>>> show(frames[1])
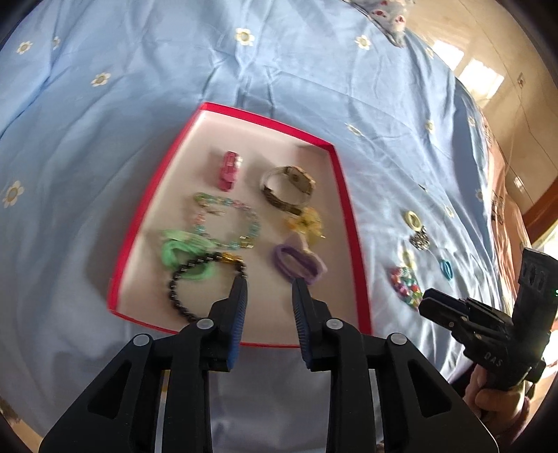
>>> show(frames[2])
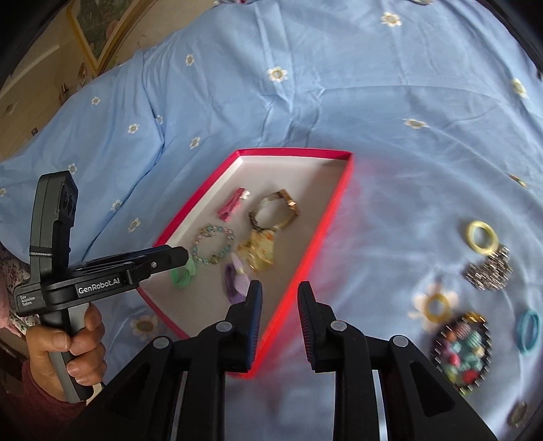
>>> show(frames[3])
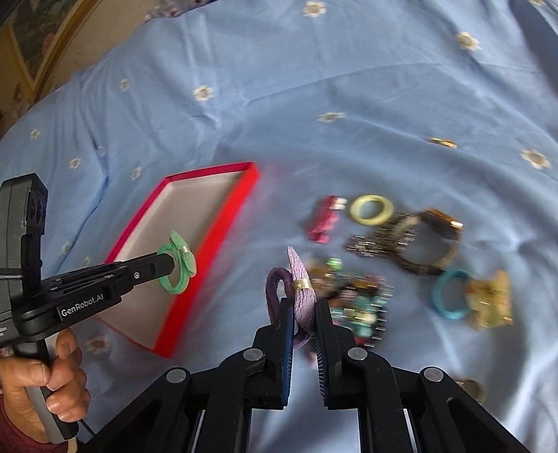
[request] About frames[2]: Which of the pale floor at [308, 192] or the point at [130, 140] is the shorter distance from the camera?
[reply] the pale floor at [308, 192]
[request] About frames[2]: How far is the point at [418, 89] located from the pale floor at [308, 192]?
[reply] 13.2 inches
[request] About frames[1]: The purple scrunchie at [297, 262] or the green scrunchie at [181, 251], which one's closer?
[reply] the green scrunchie
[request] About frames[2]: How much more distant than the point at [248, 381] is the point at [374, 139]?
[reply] 5.2 inches
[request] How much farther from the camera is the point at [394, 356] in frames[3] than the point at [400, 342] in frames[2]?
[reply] 2.9 inches
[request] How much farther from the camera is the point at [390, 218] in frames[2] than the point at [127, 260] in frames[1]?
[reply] 2.4 inches
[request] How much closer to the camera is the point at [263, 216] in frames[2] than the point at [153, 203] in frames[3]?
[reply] 6.5 inches
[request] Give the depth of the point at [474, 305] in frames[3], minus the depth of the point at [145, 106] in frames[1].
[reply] -6.1 inches
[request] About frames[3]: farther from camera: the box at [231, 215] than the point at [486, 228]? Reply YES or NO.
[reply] YES
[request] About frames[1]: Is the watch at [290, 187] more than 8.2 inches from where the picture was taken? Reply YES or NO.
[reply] YES
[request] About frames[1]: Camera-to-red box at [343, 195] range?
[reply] 10.2 inches
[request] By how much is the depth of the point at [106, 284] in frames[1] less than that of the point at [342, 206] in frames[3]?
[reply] 5.2 inches
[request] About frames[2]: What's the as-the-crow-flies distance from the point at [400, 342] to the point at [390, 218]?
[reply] 6.4 inches
